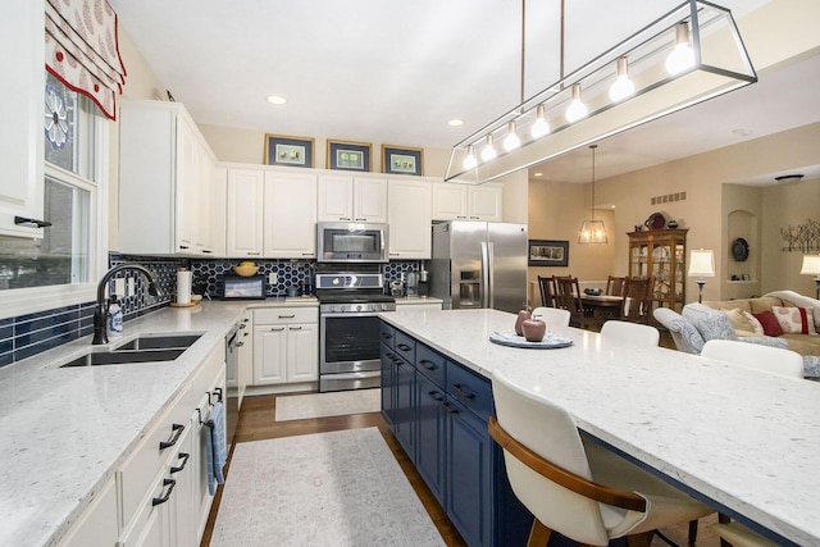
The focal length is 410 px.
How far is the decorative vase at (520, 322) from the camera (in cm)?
202.7
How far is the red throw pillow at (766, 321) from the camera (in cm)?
447.3
